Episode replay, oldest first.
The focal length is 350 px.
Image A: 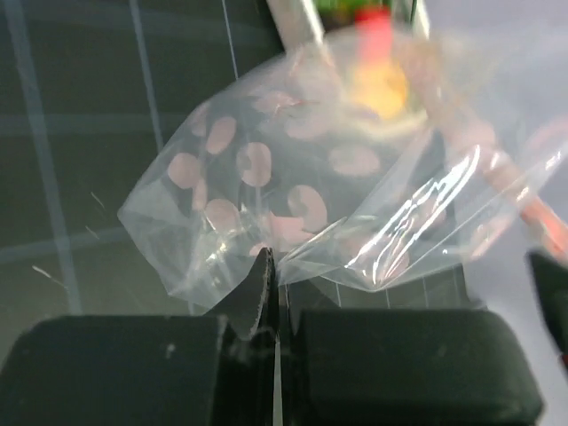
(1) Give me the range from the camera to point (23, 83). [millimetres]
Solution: 297 mm
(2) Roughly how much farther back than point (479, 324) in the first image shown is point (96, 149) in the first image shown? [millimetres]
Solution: 294 mm
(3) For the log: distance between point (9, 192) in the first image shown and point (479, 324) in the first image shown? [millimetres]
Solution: 356 mm
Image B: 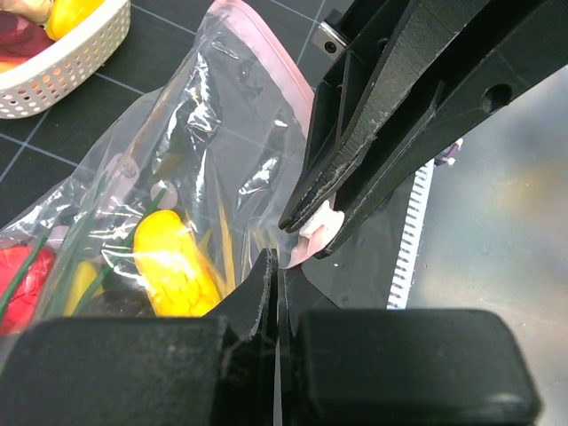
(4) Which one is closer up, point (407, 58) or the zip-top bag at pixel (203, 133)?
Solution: point (407, 58)
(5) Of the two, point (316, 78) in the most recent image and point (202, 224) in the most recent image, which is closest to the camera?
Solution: point (202, 224) in the most recent image
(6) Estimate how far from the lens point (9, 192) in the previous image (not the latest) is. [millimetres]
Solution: 287 mm
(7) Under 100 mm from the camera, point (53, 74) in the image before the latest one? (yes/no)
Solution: no
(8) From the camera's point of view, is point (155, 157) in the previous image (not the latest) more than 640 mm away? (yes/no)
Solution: no
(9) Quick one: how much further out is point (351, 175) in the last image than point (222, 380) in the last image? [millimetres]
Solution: 91 mm
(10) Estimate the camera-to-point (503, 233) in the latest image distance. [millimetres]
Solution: 445 mm
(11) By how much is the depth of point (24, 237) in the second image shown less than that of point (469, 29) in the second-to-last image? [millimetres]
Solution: 363 mm
